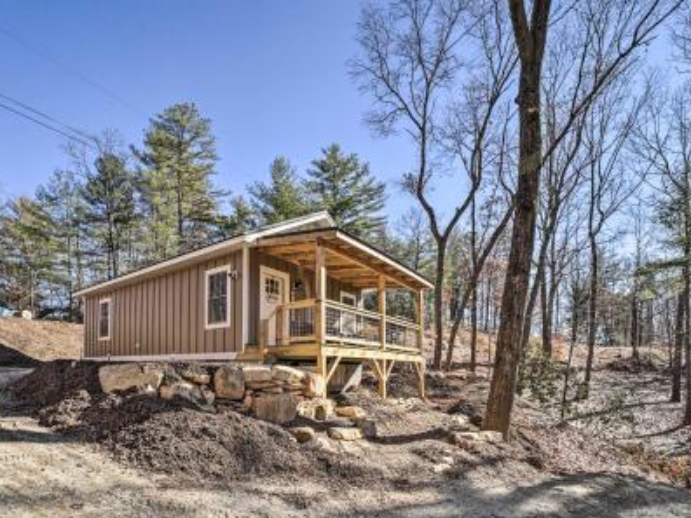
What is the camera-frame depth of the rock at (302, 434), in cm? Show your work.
Edge pixels: (289, 432), (315, 432)
Actual size across the line of sight ≈ 34.5 cm
Apparent size = 315 - 289 = 26 px
Focal length ≈ 490 px
Depth = focal length * actual size / apparent size = 490 * 34.5 / 26 = 650.2 cm
